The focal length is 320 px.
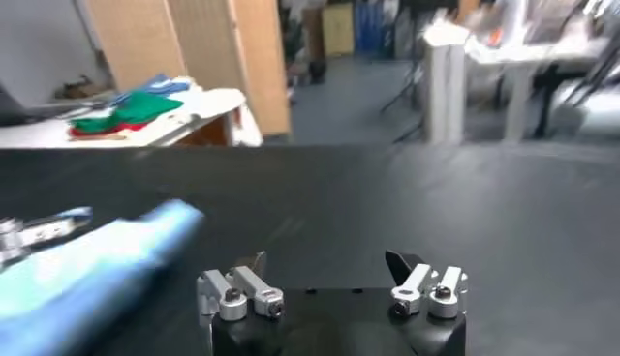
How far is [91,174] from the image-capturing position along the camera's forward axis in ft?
1.95

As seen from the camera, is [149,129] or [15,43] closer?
[149,129]

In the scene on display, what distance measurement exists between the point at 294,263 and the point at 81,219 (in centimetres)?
32.8

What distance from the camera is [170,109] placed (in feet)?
3.46

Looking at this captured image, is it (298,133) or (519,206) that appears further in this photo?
(298,133)

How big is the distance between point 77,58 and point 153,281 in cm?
439.1

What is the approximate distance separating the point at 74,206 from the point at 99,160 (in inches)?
8.06

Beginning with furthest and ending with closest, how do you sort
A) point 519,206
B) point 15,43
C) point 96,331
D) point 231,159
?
point 15,43, point 231,159, point 519,206, point 96,331

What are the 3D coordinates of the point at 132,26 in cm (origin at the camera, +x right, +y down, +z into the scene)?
(-118.8, -103.6, 209.0)

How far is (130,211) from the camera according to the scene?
1.542ft

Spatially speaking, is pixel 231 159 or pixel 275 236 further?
pixel 231 159

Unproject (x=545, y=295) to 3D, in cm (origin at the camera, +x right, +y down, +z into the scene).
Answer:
(22.3, 10.7, 30.1)

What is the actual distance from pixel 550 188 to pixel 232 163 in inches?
21.21

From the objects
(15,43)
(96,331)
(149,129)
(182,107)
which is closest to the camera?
(96,331)

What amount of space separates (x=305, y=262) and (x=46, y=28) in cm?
436.1

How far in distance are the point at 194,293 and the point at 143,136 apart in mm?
750

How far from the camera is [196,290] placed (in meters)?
0.33

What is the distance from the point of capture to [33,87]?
3.20 meters

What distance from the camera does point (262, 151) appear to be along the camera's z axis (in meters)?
0.67

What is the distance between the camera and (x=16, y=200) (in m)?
0.52

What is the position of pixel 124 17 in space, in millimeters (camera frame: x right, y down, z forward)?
(-1223, -1079, 2062)

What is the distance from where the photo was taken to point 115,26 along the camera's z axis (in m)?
2.08

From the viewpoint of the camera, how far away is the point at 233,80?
2205mm
